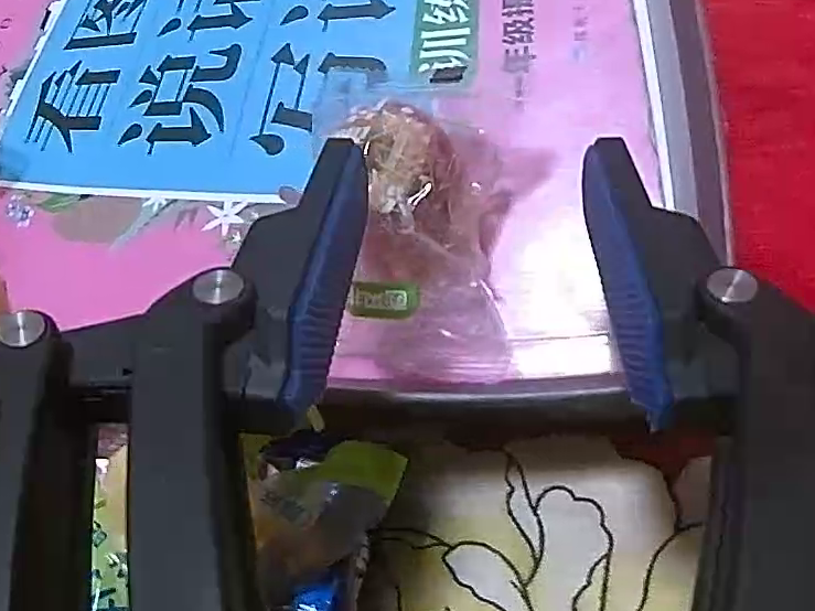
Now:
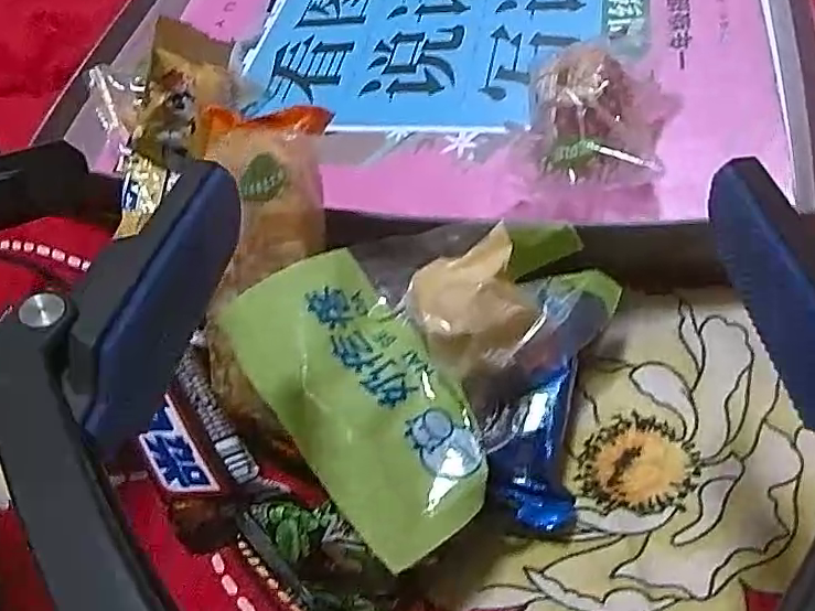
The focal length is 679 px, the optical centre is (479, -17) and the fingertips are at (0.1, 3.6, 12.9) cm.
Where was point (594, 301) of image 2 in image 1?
[360, 493]
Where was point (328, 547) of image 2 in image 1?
out of view
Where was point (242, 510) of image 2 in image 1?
out of view
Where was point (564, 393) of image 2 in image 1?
[342, 596]
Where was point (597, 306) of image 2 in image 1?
[364, 498]
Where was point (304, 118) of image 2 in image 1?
out of view
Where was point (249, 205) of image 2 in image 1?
out of view
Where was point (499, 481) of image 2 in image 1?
out of view
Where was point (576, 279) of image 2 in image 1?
[336, 459]
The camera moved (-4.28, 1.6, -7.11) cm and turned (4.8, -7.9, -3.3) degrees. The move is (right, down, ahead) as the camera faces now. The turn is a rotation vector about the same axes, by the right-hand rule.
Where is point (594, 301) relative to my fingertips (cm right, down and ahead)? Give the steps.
Same point in image 1: (360, 493)
Lens distortion: too large to triangulate
Depth ~ 15.8 cm
Right of the camera ~ 3.0 cm
Down from the camera ~ 8.1 cm
Offset = (right, down, depth) - fingertips = (3.0, 8.1, 15.8) - (0.1, 3.6, 12.9) = (2.9, 4.5, 2.9) cm
Between the fingers? no
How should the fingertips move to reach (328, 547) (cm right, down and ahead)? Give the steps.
Same point in image 1: out of view, so can't triangulate
Depth ~ 11.1 cm
Right of the camera ~ -3.4 cm
Down from the camera ~ 12.8 cm
Offset = (right, down, depth) - fingertips = (-3.4, 12.8, 11.1) - (0.1, 3.6, 12.9) = (-3.5, 9.2, -1.8) cm
Between the fingers? no
